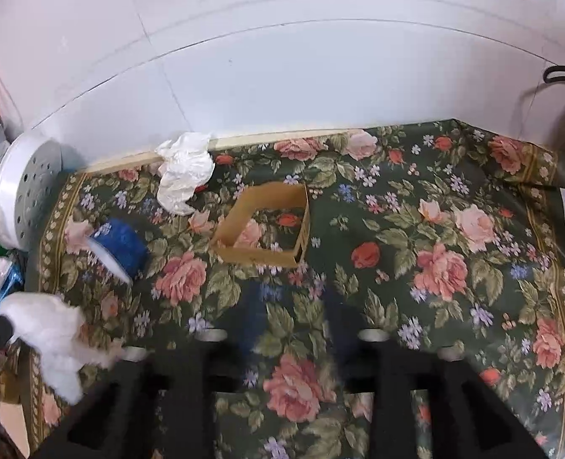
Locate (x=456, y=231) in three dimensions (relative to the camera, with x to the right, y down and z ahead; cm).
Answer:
(17.6, 0.3, 21.9)

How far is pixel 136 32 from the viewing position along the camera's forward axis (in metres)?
0.173

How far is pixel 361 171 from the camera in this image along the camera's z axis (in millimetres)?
281

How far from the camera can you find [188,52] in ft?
0.654

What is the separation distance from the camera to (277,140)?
0.276m

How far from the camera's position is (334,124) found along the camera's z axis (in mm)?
263

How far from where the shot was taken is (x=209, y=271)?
249 millimetres

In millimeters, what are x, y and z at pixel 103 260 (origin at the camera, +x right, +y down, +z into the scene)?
(-209, 37, 248)

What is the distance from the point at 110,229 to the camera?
0.233 m

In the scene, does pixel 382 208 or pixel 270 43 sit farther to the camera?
pixel 382 208

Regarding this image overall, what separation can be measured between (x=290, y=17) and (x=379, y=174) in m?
0.192

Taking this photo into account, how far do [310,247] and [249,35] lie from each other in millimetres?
210

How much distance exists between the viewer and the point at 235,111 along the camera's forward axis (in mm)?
262

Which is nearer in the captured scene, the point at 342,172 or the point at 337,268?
the point at 337,268

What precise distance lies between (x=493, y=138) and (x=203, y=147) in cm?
32.1

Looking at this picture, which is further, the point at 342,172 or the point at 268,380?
the point at 342,172

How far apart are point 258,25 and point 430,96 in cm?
18.4

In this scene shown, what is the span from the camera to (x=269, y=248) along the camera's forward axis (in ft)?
0.823

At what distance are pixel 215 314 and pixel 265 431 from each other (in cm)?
11.5

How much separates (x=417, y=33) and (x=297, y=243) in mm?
229

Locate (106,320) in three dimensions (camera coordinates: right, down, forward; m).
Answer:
(-0.206, 0.107, 0.236)
